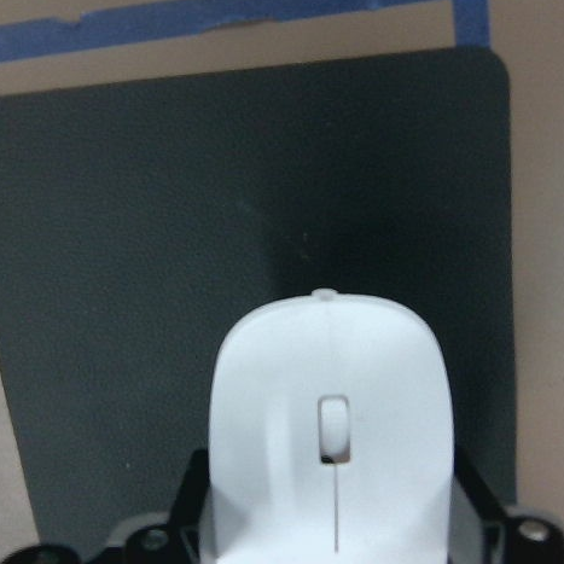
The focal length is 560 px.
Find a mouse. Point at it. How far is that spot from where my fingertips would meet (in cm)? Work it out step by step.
Where the fingertips would meet: pixel (327, 480), depth ≈ 16.0 cm
Mouse: pixel (332, 449), depth ≈ 13.3 cm
Ahead = object depth - fingertip depth = 13.3 - 16.0 = -2.7 cm
Right of the fingertips ≈ -0.1 cm
Down from the fingertips ≈ -1.7 cm
Straight-line distance = √(ahead² + right² + down²) = √((-2.7)² + (-0.1)² + (-1.7)²) = 3.2 cm
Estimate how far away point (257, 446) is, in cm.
13.2
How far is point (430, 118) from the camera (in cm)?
16.4
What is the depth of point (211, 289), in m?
0.174
